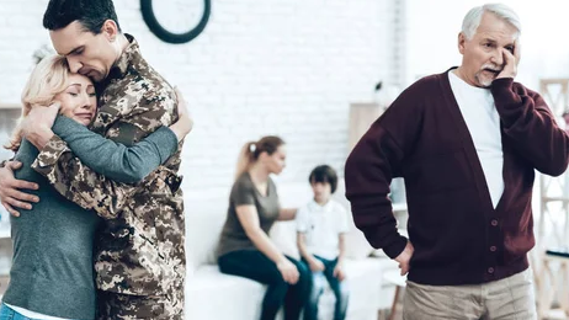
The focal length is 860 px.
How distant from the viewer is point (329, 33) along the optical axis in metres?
6.10

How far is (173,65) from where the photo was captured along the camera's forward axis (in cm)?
539

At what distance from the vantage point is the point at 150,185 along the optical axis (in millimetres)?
2069

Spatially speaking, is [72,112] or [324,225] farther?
[324,225]

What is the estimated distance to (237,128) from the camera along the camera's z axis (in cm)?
570

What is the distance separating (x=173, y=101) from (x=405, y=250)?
2.69ft

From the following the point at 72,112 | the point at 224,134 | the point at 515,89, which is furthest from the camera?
the point at 224,134

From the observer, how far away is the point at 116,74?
6.79ft

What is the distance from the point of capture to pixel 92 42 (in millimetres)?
1991

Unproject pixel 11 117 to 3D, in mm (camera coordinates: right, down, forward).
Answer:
(-1539, -240, 4786)

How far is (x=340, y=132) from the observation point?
243 inches

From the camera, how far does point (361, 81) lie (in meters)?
6.25

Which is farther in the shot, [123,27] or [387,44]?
[387,44]

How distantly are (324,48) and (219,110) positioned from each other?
96 centimetres

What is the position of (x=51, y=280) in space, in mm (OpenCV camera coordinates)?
(-524, 270, 1903)

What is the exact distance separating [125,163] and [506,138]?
41.9 inches

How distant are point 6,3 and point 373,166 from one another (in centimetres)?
309

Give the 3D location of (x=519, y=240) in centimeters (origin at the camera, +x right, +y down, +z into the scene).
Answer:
(65, 22, 238)

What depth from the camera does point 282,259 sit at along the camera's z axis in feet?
15.7

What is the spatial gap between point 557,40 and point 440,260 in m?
3.91

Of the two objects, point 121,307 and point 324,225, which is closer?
point 121,307

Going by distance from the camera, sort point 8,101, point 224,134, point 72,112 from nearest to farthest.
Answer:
1. point 72,112
2. point 8,101
3. point 224,134

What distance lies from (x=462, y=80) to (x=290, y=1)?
142 inches
